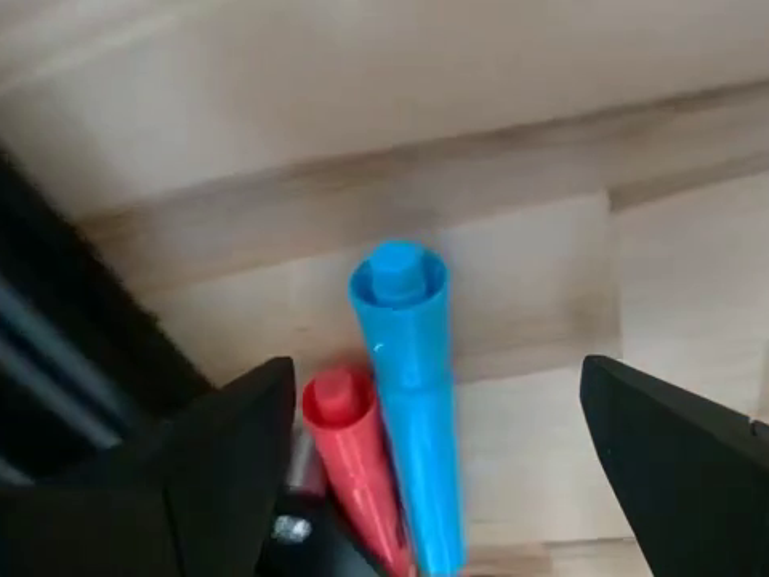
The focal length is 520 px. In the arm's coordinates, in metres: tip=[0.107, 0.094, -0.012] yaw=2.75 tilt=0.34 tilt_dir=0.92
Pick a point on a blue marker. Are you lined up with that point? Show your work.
Blue marker: pixel (409, 399)
Going straight down, the gripper lands at: (444, 383)
Offset right in the picture ≈ -0.007 m
Offset up in the picture ≈ -0.001 m
Picture right, in the arm's axes = (cos(yaw), sin(yaw)) = (cos(2.75), sin(2.75)) = (-0.924, 0.382)
Picture up, in the arm's axes = (-sin(yaw), cos(yaw)) = (-0.382, -0.924)
Move = offset right × picture right + offset up × picture up = -0.007 × (-0.924, 0.382) + (-0.001) × (-0.382, -0.924) = (0.007, -0.002) m
Goal = tip + move = (0.107, 0.094) + (0.007, -0.002) = (0.114, 0.092) m
Distance to move = √(0.007² + (-0.002)²) = 0.007 m
Lined up (within 0.02 m)? 0.007 < 0.02, so yes
